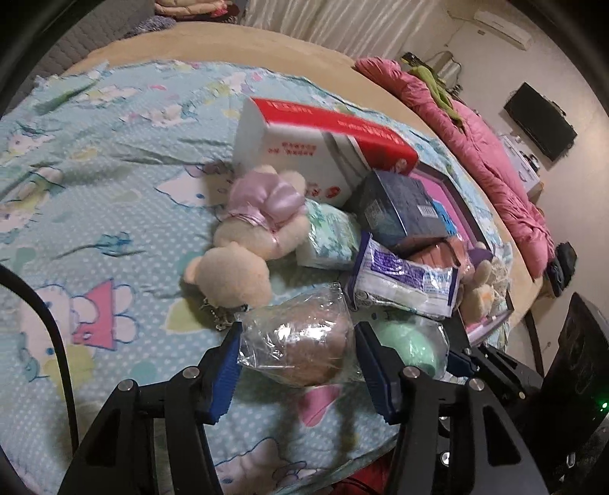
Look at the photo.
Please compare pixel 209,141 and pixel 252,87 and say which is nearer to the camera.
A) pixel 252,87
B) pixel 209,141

B

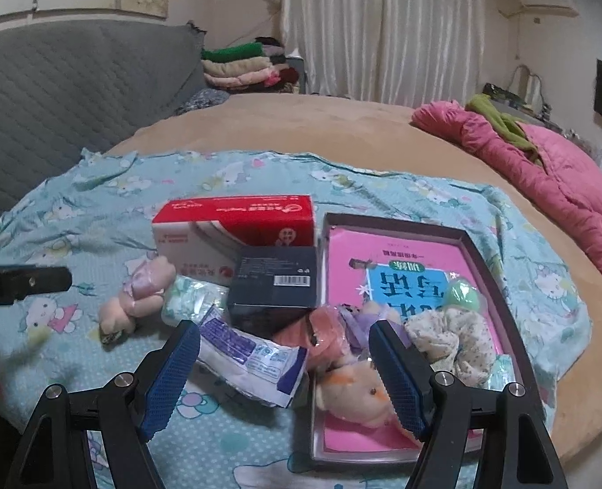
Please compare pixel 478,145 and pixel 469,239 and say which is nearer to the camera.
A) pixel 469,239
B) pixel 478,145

A

